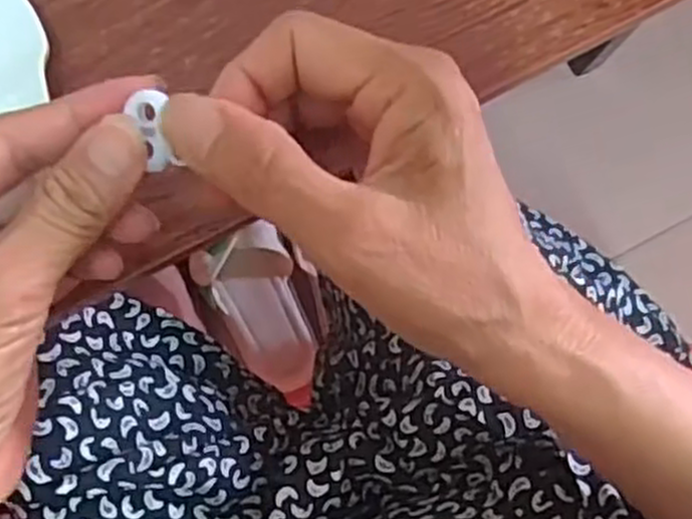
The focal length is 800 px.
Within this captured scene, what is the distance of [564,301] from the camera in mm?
240

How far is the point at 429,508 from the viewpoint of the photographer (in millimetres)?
392

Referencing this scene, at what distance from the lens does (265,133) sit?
21.0 cm

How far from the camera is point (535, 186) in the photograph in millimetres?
900

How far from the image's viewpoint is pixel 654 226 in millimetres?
882

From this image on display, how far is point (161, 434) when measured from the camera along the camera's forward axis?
409 mm

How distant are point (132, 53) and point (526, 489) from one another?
0.854 feet

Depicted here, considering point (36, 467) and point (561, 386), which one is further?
point (36, 467)

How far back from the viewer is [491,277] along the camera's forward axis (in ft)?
0.717

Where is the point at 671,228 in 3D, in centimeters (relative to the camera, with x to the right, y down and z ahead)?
(35.5, -3.4, 88.0)

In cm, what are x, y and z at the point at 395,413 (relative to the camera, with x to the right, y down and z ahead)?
(2.5, 7.7, 40.6)

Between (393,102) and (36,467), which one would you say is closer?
(393,102)

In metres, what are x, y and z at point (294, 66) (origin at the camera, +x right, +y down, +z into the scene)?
(-0.015, -0.055, 0.227)

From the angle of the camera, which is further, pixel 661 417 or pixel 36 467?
pixel 36 467

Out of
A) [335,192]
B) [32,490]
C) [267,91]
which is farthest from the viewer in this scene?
[32,490]

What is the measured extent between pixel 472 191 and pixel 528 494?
0.665 ft

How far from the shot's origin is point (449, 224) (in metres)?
0.214

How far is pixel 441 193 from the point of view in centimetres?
21.5

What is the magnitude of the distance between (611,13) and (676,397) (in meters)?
0.163

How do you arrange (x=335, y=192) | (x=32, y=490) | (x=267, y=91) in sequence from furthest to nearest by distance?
(x=32, y=490)
(x=267, y=91)
(x=335, y=192)

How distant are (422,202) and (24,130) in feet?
0.365

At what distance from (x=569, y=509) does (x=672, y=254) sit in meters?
0.601

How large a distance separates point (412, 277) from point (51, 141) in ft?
0.350
